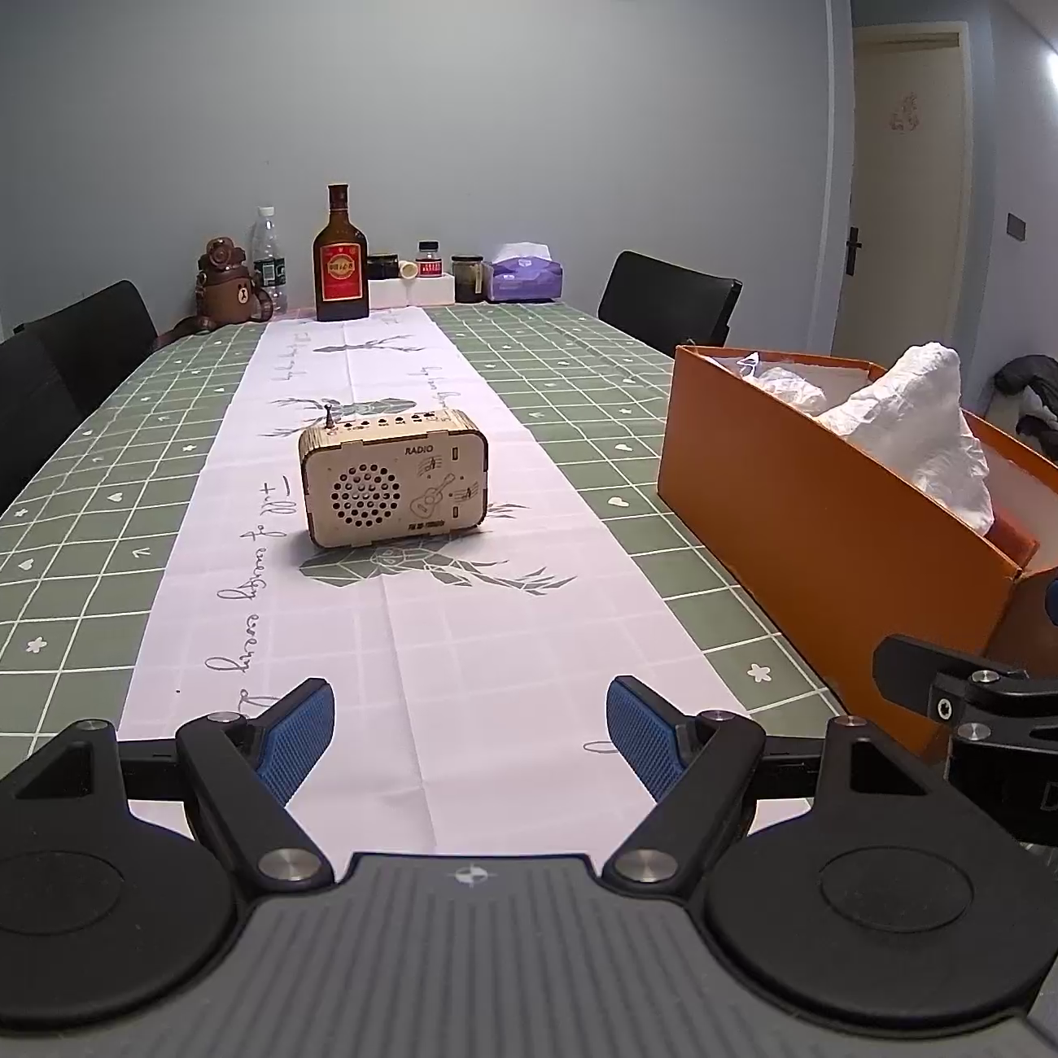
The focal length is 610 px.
Prompt: Would choosing the purple tissue pack be an error if the request was for whichever of the purple tissue pack and the brown bottle at (x=338, y=247) is further right in the image?
Response: no

Prompt: To bring the purple tissue pack toward the brown bottle at (x=338, y=247), should the gripper drag it rightward in the image?
Response: no

Prompt: Would the wooden radio need a longer hook than the brown bottle at (x=338, y=247) to pull it in to the camera?
Response: no

Prompt: Does reaching the brown bottle at (x=338, y=247) with the camera take a longer move than reaching the wooden radio?
Response: yes

